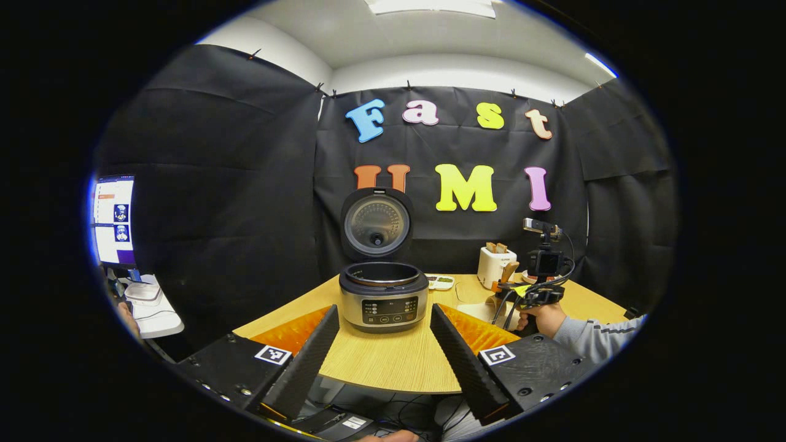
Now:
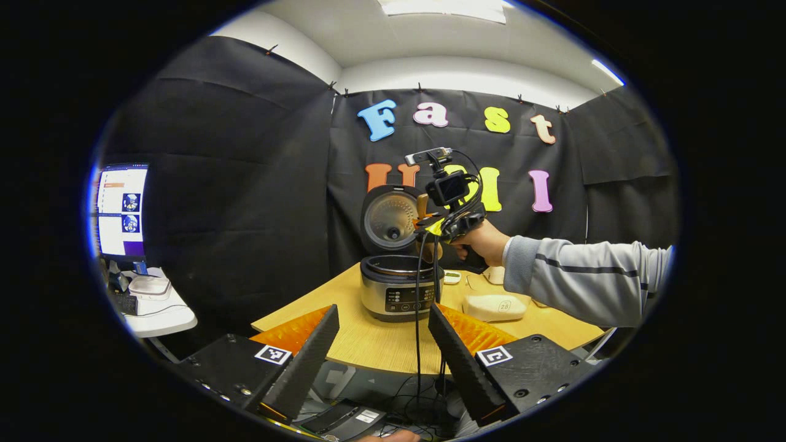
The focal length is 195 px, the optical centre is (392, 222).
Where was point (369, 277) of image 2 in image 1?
[346, 289]
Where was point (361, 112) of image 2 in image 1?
[350, 112]
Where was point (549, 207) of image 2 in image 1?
[547, 205]
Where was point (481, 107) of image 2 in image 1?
[473, 103]
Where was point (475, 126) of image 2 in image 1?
[467, 123]
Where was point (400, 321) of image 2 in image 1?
[382, 332]
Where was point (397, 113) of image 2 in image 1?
[386, 112]
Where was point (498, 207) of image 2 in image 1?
[494, 207]
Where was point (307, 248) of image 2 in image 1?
[297, 253]
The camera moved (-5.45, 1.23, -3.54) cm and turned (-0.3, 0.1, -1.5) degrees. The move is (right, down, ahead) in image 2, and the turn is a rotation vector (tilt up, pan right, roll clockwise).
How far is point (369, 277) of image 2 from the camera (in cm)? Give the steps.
Match in image 1: (346, 289)
Lens distortion: too large to triangulate
Depth ≈ 43.9 cm
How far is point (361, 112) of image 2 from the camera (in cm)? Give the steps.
Match in image 1: (350, 112)
Lens distortion: too large to triangulate
Depth ≈ 112.7 cm
